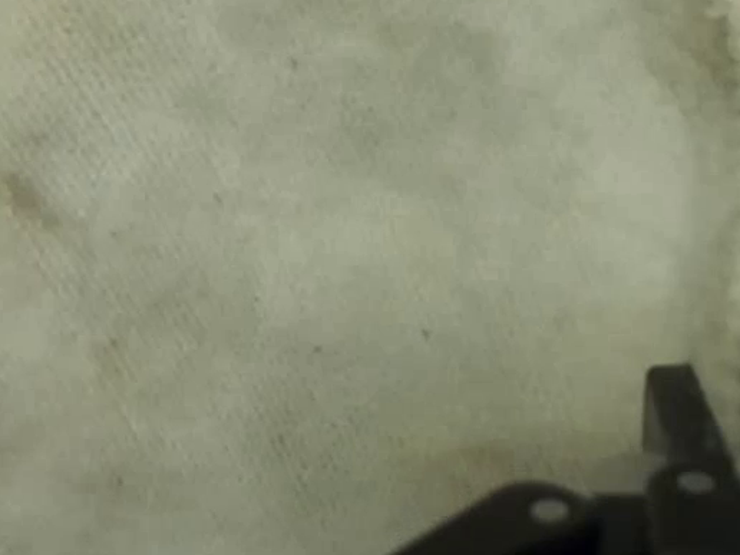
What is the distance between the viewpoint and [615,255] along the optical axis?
201mm

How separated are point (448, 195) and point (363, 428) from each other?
0.167 ft

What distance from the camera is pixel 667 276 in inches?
7.85

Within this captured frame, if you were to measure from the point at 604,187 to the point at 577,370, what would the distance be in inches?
1.47

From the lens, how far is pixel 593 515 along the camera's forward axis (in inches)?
4.68

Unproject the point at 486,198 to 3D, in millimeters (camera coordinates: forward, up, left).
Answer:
(202, 15, -23)

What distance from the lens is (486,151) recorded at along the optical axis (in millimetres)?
200

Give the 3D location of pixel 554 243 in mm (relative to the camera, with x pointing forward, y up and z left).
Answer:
(202, 7, -36)

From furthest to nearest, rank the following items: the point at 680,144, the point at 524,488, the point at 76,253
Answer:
the point at 76,253 > the point at 680,144 > the point at 524,488

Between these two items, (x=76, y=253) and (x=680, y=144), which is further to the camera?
(x=76, y=253)

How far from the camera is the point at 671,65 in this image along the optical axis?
190 millimetres

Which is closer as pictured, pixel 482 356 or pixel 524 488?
pixel 524 488

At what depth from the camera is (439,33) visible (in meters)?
0.196

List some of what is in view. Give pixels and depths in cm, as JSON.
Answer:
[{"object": "cloth", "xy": [380, 144], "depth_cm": 20.3}]

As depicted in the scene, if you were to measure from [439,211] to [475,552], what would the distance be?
0.103 metres

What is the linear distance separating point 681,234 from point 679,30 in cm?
3.8

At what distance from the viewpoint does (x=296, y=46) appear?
0.658 feet

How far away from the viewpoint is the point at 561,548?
113 mm
